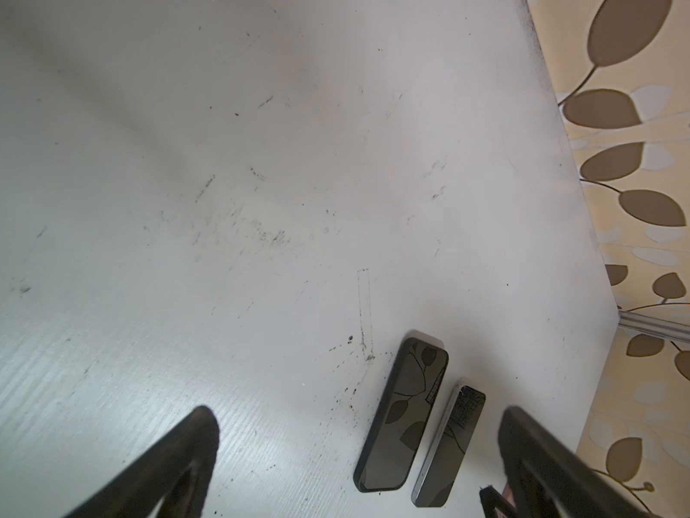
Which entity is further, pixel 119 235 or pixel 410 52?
pixel 410 52

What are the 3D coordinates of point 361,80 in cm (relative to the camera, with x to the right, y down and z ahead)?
(1.4, -13.8, 23.9)

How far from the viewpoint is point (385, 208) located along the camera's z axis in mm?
268

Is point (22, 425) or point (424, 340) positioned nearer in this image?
point (22, 425)

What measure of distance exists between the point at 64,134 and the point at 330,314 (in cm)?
19.1

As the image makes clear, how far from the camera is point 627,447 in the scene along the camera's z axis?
2.208ft

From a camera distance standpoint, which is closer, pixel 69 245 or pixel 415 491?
pixel 69 245

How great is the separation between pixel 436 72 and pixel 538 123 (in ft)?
0.733

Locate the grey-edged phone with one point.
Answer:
[448,443]

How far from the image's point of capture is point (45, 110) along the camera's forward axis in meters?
0.148

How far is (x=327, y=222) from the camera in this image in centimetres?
23.7

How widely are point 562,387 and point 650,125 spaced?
46.8 cm

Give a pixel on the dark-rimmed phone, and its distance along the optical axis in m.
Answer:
(404,417), 0.308 m

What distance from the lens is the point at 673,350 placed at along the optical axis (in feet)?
2.312

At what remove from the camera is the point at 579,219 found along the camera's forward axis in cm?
52.5

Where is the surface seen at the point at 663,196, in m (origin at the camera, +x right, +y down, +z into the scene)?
(0.556, -0.102, 0.473)

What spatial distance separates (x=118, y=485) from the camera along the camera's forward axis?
2.57 inches

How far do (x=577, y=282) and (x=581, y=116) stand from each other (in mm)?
292

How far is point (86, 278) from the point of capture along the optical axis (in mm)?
163
